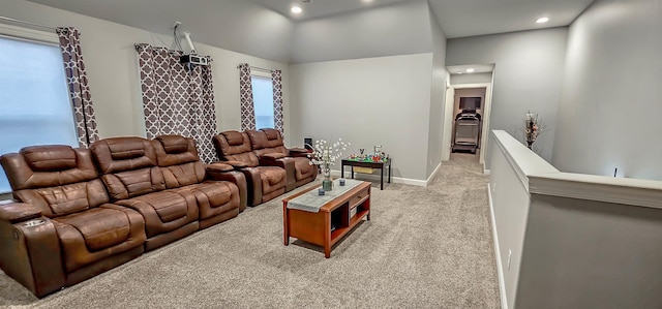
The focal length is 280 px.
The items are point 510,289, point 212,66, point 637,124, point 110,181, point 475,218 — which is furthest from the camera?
point 212,66

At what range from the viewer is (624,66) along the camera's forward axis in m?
2.91

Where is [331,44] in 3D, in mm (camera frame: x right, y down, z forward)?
(10, -2097, 5387)

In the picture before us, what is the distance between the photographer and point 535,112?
5.68 metres

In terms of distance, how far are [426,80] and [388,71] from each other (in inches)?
28.6

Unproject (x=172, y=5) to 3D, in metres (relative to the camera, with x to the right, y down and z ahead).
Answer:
(-2.02, -1.89, 3.58)

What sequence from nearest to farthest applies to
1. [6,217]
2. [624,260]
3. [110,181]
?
[624,260], [6,217], [110,181]

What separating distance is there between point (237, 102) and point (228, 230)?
2.65 meters

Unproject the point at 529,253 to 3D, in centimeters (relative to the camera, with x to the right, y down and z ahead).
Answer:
(100, 50, 142)

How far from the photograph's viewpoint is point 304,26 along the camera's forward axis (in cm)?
520

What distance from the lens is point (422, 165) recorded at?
5.21 meters

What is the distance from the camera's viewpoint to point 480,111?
9625 mm

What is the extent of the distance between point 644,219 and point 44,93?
4.83 m

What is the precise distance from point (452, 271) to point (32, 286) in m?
3.29

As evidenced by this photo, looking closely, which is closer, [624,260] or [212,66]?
[624,260]

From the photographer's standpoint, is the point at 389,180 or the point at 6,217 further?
the point at 389,180

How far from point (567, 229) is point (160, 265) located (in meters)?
3.01

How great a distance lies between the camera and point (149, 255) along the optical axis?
273 centimetres

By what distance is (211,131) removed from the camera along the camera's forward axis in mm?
4629

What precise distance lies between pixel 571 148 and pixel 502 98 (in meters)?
1.83

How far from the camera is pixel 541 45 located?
17.8 ft

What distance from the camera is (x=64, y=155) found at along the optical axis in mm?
2783

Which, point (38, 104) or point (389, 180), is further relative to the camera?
point (389, 180)
